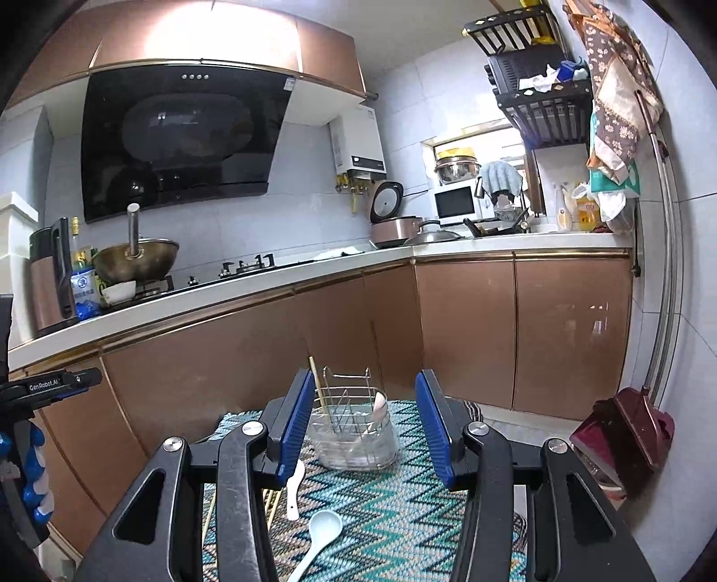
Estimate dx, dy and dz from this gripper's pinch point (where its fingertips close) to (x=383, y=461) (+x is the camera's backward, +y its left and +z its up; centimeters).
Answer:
(-27.5, -2.9, -22.1)

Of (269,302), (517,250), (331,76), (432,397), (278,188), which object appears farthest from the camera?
(278,188)

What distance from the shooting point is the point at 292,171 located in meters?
1.365

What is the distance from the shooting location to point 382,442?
1.309 ft

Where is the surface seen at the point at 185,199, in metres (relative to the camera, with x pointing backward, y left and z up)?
(-0.938, 0.766, 0.453)

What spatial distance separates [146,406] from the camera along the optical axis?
47.8 centimetres

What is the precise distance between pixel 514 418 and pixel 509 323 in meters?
0.438

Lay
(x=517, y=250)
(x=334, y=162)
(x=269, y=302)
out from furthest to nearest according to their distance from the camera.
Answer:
(x=334, y=162) → (x=517, y=250) → (x=269, y=302)

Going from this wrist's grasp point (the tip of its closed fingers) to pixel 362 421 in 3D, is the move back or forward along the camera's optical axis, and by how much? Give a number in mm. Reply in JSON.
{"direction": "forward", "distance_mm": 265}

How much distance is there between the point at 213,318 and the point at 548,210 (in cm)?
152.6

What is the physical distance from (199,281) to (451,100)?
175.4 cm

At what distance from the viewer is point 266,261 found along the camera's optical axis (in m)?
1.053

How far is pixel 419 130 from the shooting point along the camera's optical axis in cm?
153.5

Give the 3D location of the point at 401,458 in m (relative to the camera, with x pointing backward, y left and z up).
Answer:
(-0.431, -0.065, -0.269)

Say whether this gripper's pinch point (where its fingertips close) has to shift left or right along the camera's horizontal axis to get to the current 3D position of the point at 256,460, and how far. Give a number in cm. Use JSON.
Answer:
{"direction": "left", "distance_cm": 3.4}

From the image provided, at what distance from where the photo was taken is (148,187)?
2.539ft

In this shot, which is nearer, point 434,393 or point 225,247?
point 434,393

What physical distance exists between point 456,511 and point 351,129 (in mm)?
1804

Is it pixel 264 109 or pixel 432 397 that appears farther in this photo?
pixel 264 109

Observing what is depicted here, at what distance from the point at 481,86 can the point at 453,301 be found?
52.92 inches

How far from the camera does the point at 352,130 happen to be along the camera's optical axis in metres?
1.455

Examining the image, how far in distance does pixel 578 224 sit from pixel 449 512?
1.346 m

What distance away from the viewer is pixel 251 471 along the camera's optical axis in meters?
0.061

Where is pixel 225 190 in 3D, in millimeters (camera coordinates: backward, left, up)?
(-1063, 631, 518)

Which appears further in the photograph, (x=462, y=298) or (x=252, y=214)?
(x=252, y=214)

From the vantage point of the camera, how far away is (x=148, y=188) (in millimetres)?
776

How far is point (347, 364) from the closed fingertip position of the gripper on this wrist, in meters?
0.837
